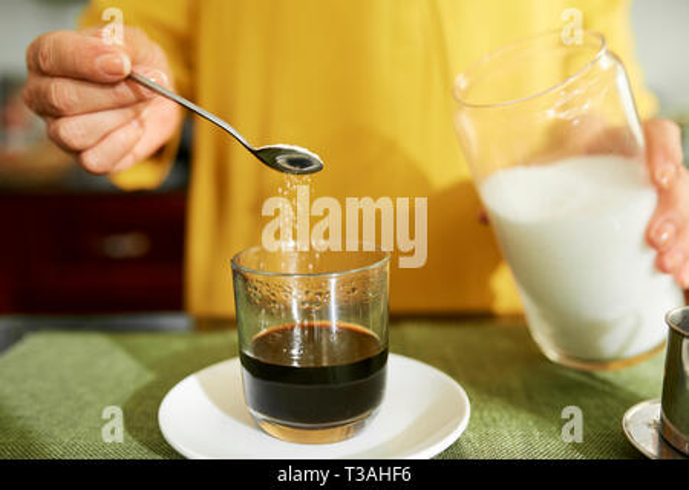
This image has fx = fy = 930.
[INFO] the glass pitcher width, estimated: 0.08 m
[INFO] the espresso in glass breadth: 0.07 m
[INFO] true length of the glass pitcher: 0.17 m
[INFO] physical length of the white saucer located at [385, 437]: 0.14 m
[INFO] the glass pitcher depth value: 0.46 m
[INFO] depth reading for the espresso in glass: 0.41 m
